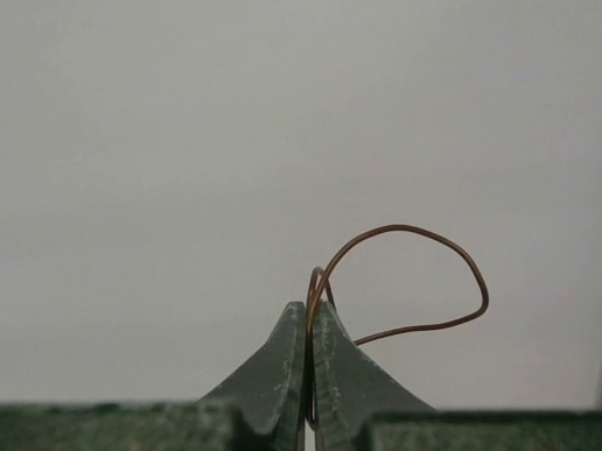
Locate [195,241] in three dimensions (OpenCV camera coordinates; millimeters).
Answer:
(-111, 18, 533)

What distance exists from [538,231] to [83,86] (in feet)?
1.537

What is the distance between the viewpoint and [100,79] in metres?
0.475

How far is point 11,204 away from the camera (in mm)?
525

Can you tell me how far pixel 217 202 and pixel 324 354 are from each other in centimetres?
42.8

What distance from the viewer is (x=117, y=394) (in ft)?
2.033

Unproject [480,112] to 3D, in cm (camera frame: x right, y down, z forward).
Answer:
(16.8, -10.6, 47.2)

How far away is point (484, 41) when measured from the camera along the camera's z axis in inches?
17.69

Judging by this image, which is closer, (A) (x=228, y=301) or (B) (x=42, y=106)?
(B) (x=42, y=106)

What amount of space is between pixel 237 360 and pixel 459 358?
0.261m

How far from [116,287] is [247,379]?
51.1cm

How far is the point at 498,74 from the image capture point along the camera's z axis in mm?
459

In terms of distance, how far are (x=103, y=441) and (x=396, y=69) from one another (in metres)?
0.467

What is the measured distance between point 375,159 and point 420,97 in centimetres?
7.0

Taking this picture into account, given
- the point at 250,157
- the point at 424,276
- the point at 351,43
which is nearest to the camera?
the point at 351,43

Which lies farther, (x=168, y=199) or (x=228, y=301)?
(x=228, y=301)

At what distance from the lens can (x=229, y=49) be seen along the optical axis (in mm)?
461

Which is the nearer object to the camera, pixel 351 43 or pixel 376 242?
pixel 351 43

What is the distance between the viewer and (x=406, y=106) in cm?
47.3

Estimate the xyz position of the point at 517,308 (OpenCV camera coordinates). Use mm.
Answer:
(241, 92, 549)

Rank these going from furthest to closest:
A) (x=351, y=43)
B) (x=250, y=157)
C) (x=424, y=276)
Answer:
(x=424, y=276), (x=250, y=157), (x=351, y=43)

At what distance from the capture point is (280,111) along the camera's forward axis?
47.9cm

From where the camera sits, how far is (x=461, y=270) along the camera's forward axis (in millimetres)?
533
